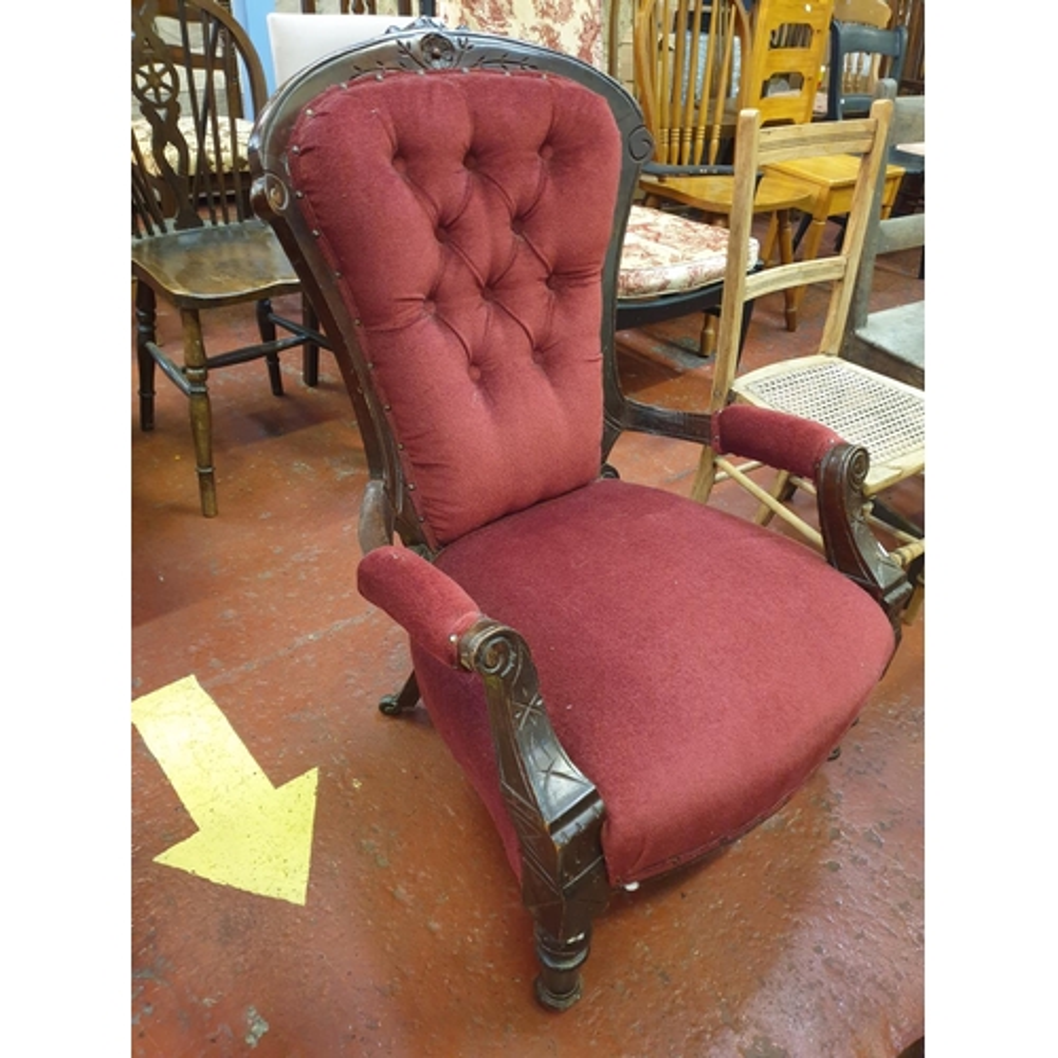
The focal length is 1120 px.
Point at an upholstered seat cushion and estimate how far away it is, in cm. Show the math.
Position in the image: (663, 663)
Edge pixels: (439, 566), (853, 714)
Size in pixels = √((853 − 439)² + (714 − 566)²) = 440 px
True size ≈ 47.1 cm
Depth = focal length × true size / size in pixels = 1120 × 47.1 / 440 = 119.9 cm
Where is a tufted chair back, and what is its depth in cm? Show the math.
Position in the image: (464, 271)
Edge pixels: (439, 39), (498, 517)
Size in pixels = √((498 − 439)² + (517 − 39)²) = 482 px
True size ≈ 55.2 cm
Depth = focal length × true size / size in pixels = 1120 × 55.2 / 482 = 128.3 cm
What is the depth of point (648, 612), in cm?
122.8
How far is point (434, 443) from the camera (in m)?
1.285
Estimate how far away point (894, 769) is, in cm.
161.4
